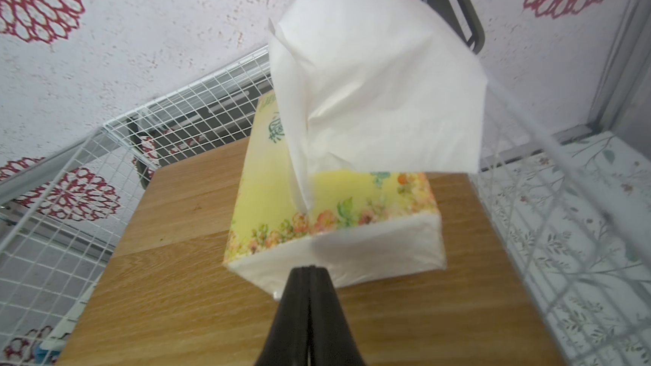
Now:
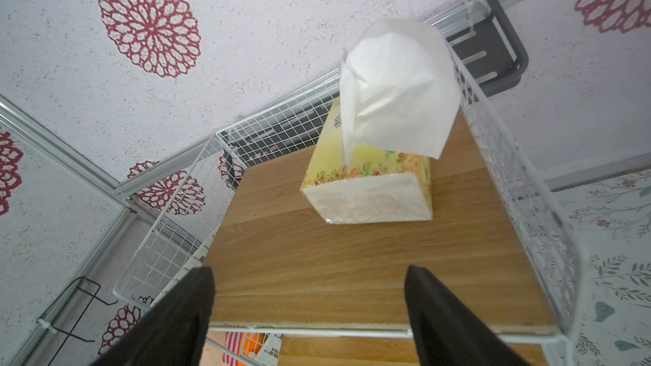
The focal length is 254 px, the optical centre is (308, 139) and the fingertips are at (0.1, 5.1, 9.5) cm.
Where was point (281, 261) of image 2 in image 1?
[191, 313]
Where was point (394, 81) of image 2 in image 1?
[359, 55]
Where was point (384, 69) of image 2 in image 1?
[340, 39]
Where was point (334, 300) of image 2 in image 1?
out of view
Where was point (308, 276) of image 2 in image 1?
[228, 343]
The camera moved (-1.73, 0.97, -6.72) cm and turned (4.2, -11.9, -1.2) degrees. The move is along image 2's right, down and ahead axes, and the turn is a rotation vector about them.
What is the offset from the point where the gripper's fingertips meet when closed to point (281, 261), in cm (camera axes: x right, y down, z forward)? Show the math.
In image 1: (191, 313)
Lens distortion: small
Corrected for the turn = (191, 313) rotated by (-4.2, 11.9, 1.2) degrees = (242, 326)
Parallax in y = 326 - 261 = 65 px
Pixels from centre = 326 - 139 = 187 px
Depth = (focal length · move down - pixels from centre · move ahead) / parallax = (254 · 0.97 - 187 · (-6.72)) / 65 = (246.38 - (-1256.64)) / 65 = 1503.02 / 65 = 23.1 cm
Right of the camera ≈ -2.4 cm
Down from the camera ≈ 10.4 cm
From the fingertips = (right, down, depth) - fingertips = (-2.4, 10.4, 23.1) - (0.1, 5.1, 9.5) = (-2.5, 5.3, 13.6) cm
Between the fingers? no
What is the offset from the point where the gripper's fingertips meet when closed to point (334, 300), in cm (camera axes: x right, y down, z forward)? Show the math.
In image 1: out of view, so can't triangulate
Estimated depth ≈ 18.2 cm
Right of the camera ≈ 1.9 cm
Down from the camera ≈ 10.8 cm
From the fingertips = (right, down, depth) - fingertips = (1.9, 10.8, 18.2) - (0.1, 5.1, 9.5) = (1.8, 5.7, 8.7) cm
Between the fingers? no
